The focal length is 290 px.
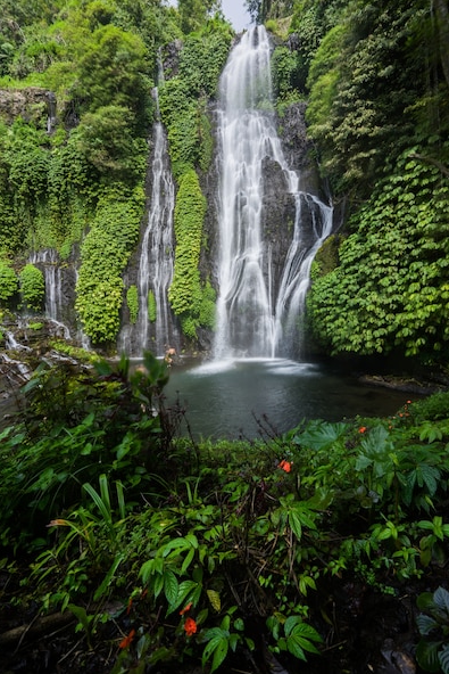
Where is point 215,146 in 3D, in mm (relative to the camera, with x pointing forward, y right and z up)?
(14247, -448, 9489)

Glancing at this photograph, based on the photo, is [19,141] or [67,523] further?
[19,141]

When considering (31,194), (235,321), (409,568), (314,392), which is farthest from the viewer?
(31,194)

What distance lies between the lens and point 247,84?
15.1 metres

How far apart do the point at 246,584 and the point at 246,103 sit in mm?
19352

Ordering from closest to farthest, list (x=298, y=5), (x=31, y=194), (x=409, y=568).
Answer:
(x=409, y=568) < (x=31, y=194) < (x=298, y=5)

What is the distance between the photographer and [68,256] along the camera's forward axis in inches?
517

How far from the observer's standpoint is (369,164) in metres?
7.27

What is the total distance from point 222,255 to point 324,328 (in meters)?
6.51

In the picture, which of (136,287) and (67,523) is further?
(136,287)

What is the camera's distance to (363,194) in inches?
309

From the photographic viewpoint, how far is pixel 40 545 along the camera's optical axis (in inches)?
54.8

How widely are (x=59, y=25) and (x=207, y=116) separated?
675 inches

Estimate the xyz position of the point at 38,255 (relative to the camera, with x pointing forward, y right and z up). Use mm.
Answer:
(13683, -8920, 3909)

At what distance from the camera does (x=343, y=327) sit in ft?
24.5

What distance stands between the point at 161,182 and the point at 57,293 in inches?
280

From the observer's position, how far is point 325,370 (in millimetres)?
8604

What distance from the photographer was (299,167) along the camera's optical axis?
41.8 feet

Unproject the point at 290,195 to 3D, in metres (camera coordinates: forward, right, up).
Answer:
(11.75, 2.69, 5.79)

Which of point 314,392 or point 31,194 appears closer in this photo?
point 314,392

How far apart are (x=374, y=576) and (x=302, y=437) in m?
0.66

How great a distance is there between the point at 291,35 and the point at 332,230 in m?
12.5

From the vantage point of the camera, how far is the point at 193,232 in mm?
12629
